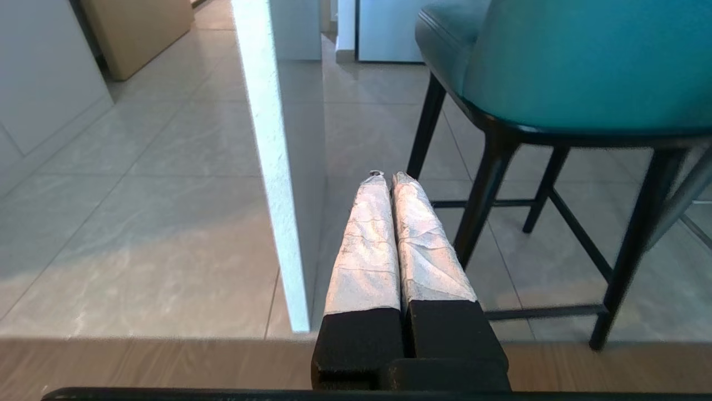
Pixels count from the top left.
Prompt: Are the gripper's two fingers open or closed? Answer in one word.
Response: Closed

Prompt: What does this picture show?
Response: A gripper with wrapped fingertips points across a tiled floor, with a white upright panel to the left and a teal seat to the right.

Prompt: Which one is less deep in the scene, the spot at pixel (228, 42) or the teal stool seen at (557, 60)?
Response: The teal stool seen at (557, 60).

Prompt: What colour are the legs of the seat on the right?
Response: The legs are black.

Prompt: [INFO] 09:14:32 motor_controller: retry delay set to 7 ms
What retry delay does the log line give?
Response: 7 ms

